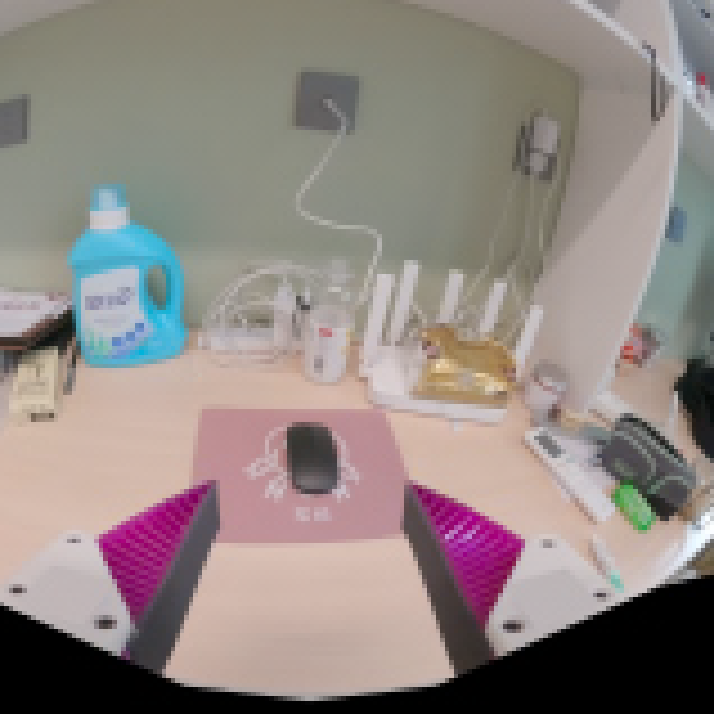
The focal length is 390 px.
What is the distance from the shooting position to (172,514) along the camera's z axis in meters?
0.123

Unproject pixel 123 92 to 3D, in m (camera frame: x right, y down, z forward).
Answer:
(-0.343, -0.407, 0.414)

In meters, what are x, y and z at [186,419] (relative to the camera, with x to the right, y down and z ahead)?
(-0.225, 0.086, 0.486)

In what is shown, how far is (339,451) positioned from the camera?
1.623 ft

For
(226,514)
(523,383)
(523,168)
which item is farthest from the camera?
(523,383)

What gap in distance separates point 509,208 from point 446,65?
0.279 metres

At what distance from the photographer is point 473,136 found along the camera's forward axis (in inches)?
21.97

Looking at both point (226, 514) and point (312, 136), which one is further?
point (312, 136)

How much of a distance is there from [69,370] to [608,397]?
0.970m

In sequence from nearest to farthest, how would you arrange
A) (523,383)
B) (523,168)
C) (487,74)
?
(487,74)
(523,168)
(523,383)

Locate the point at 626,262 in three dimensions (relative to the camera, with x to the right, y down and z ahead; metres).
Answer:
(0.436, -0.142, 0.499)

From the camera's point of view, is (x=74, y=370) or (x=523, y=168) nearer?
(x=74, y=370)

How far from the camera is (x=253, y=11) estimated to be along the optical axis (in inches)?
15.31

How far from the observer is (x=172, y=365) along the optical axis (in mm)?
573

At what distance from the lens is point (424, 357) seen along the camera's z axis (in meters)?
0.552

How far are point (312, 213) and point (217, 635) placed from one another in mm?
581

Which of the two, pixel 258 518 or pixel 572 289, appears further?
pixel 572 289

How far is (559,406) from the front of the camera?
1.987 ft

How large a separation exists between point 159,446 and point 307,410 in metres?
0.210

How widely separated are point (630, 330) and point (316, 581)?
2.946ft

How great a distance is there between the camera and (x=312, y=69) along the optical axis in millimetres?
463

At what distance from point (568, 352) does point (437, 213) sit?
0.342 meters

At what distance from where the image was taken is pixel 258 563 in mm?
344
